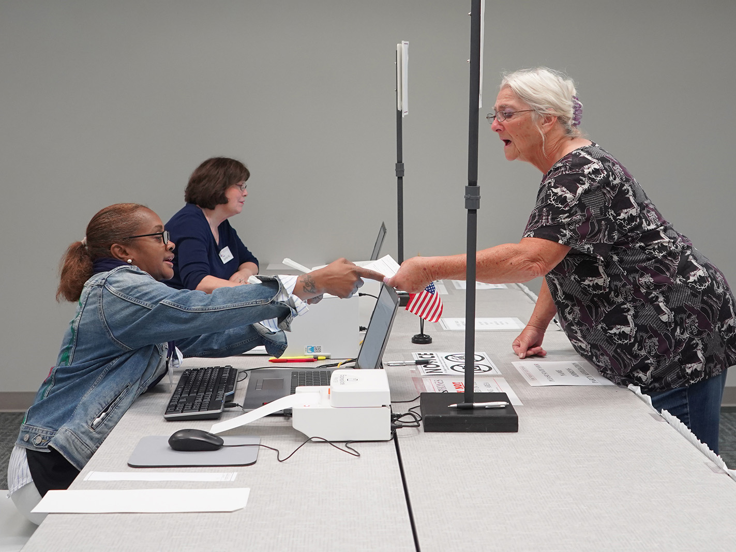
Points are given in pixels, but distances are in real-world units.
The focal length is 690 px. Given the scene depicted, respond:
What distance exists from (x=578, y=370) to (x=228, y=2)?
2932 millimetres

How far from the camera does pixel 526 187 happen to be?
4076mm

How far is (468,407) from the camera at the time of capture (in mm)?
1599

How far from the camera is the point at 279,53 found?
12.9ft

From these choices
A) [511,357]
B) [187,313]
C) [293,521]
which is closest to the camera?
[293,521]

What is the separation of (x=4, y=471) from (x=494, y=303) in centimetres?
234

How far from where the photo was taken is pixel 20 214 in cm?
400

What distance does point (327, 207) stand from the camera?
4.07 m

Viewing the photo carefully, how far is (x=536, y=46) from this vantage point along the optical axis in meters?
3.94

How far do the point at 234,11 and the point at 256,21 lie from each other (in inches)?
5.2

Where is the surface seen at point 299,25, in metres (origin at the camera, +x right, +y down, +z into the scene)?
(-0.38, -1.40, 3.90)

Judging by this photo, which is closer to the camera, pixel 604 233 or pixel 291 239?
pixel 604 233

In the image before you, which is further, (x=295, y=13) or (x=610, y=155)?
(x=295, y=13)

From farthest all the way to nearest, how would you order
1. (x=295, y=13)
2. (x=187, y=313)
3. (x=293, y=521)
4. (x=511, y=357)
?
(x=295, y=13)
(x=511, y=357)
(x=187, y=313)
(x=293, y=521)

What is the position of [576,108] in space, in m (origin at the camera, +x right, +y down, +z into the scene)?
(0.56, -0.45, 1.85)

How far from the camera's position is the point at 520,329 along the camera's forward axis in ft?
8.39

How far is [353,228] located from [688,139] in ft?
6.61

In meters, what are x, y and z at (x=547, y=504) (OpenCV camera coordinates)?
(0.32, 0.41, 1.22)

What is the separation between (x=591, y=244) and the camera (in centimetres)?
167

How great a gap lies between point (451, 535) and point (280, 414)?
64 centimetres

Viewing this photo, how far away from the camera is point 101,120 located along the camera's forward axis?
395 cm

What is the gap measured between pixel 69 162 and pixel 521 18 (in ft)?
8.83

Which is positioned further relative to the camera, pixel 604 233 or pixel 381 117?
pixel 381 117
